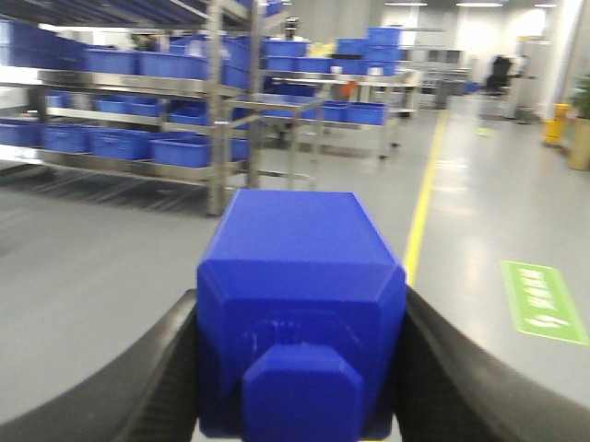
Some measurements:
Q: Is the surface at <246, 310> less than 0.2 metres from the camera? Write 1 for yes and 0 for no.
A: 1
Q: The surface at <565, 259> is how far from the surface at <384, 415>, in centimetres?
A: 296.5 centimetres.
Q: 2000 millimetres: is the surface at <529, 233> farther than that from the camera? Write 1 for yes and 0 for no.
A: 1
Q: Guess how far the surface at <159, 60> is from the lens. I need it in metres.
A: 2.727 metres.
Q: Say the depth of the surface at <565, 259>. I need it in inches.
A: 104.0 inches.
